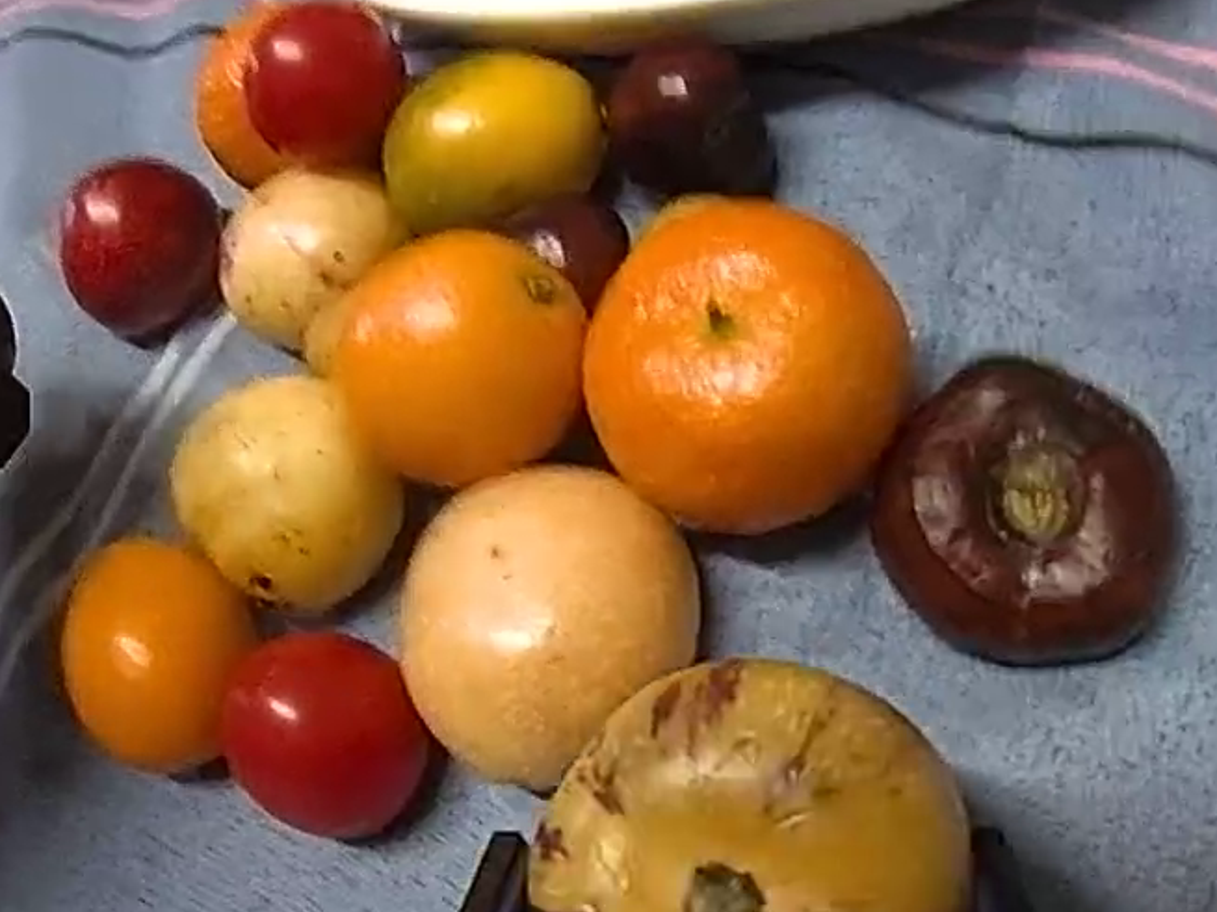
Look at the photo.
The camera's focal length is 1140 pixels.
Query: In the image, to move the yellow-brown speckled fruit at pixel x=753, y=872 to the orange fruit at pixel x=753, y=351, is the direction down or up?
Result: up
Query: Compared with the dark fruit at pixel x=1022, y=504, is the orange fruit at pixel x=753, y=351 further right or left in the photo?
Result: left
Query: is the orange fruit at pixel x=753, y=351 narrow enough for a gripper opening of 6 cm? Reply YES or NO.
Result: YES
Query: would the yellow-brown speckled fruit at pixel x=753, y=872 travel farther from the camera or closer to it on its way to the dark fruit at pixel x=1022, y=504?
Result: farther
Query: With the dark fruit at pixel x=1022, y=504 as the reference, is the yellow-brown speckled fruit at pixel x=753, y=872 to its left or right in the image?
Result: left
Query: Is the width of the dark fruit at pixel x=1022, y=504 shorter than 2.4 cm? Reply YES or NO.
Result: NO
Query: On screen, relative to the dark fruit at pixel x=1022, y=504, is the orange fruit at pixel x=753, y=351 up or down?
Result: up
